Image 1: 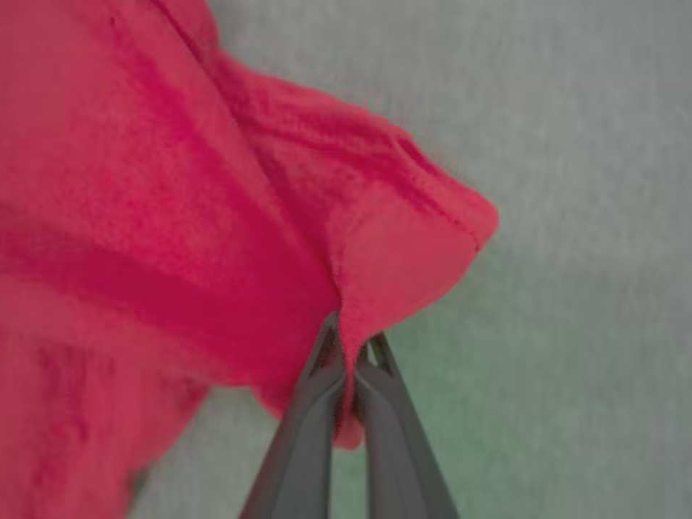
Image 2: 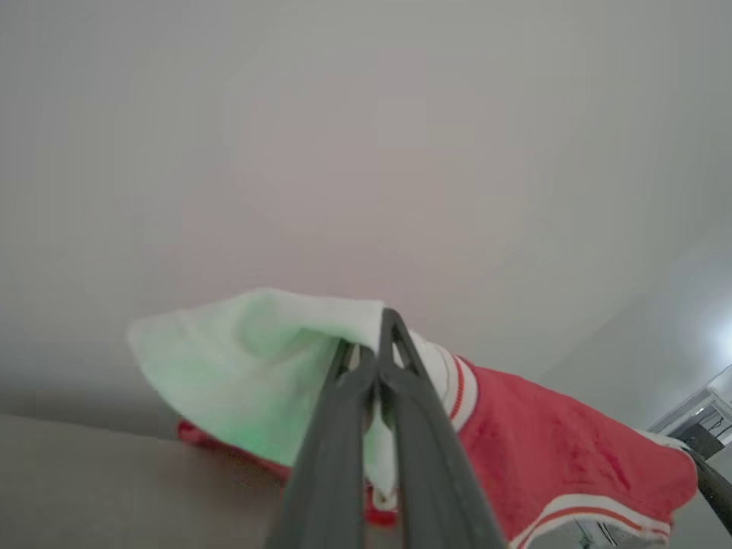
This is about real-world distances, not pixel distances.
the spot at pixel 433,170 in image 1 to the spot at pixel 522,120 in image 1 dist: 0.053 m
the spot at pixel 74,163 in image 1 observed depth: 0.119 m
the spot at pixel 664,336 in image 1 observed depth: 0.155 m
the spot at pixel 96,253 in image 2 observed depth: 0.275 m
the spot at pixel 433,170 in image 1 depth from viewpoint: 0.129 m
